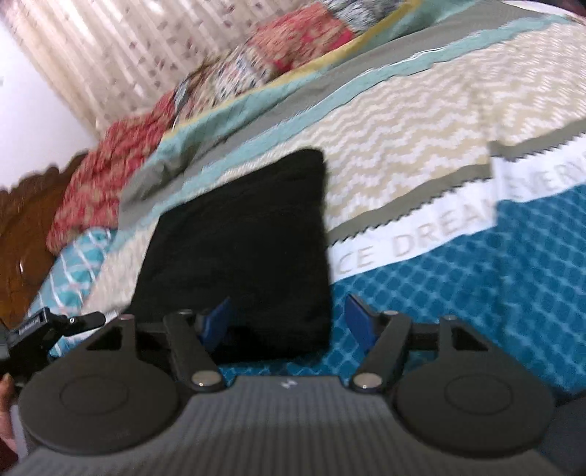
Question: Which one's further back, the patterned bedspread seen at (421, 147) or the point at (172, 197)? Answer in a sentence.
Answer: The point at (172, 197) lies farther out.

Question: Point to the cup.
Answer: I don't see the cup anywhere in the frame.

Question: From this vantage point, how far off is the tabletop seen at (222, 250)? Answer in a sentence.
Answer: The camera can't see the tabletop from here.

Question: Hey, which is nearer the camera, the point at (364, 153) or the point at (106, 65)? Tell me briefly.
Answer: Should be the point at (364, 153).

